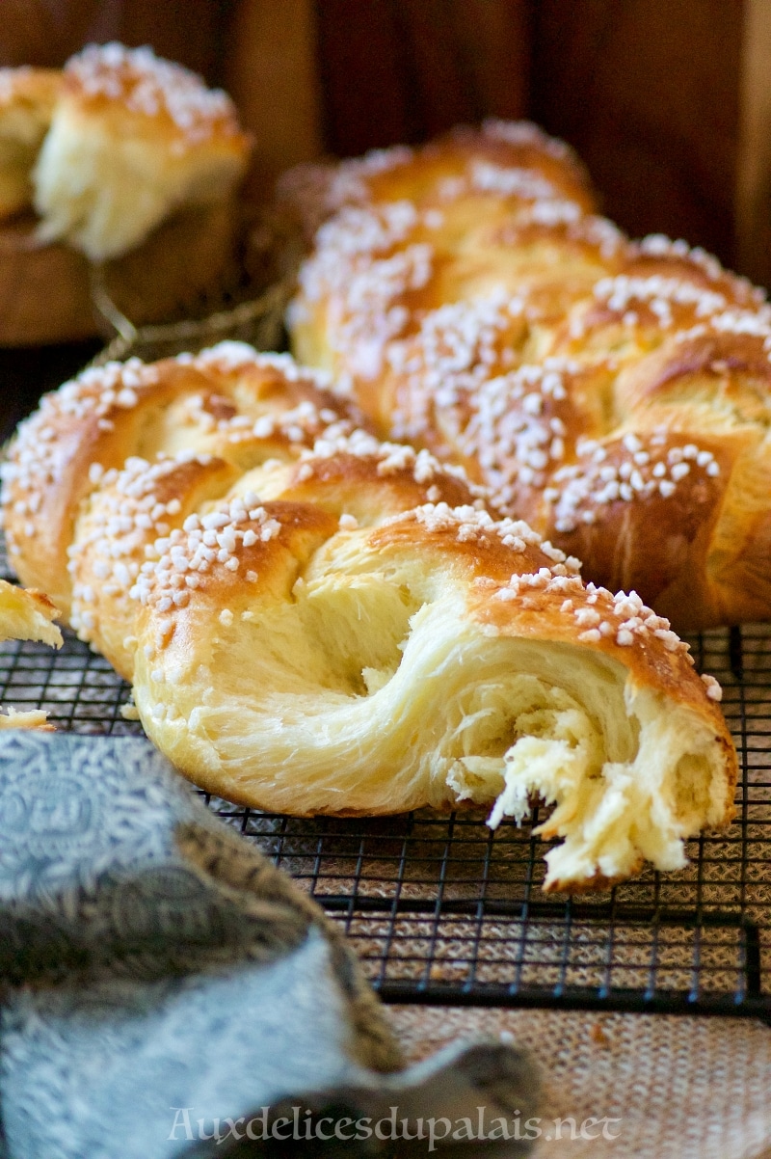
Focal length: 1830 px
[request] the depth at the brioche roll in background at (132,148), in m?
[reply] 0.665 m
[request] For my lab report, what is the width of the brioche roll in background at (132,148), in m?
[reply] 0.080 m
